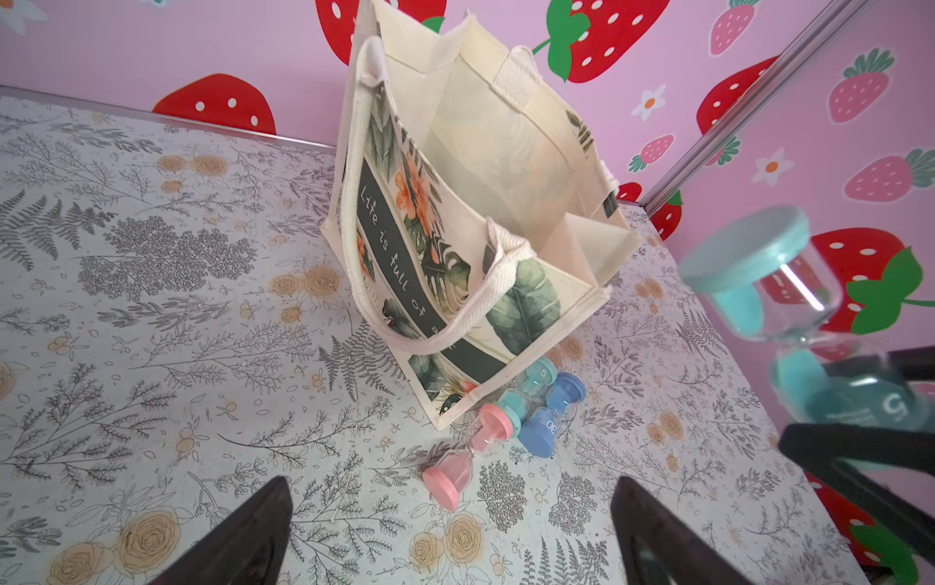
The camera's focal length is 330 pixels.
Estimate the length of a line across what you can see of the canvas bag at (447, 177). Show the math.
True size: about 27.1 cm
Endpoints: (354, 32), (554, 344)
Size in the image = sqrt((554 - 354)^2 + (344 - 32)^2) = 371 px
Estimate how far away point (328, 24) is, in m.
0.432
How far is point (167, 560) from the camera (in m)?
0.250
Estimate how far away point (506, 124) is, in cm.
34.0
